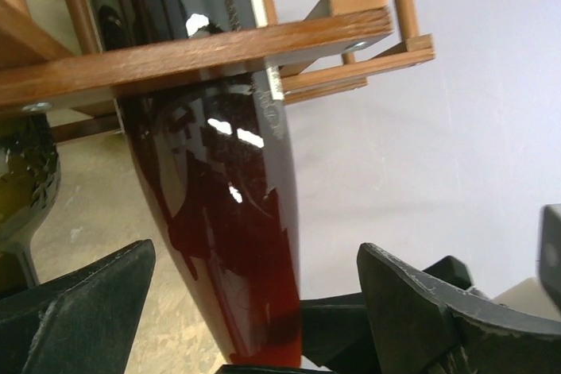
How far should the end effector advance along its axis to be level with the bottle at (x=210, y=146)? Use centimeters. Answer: 2.4 cm
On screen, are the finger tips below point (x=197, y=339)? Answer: no
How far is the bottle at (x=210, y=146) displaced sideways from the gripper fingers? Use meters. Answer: 0.017 m to the left
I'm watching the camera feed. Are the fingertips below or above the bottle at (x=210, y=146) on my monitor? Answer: below
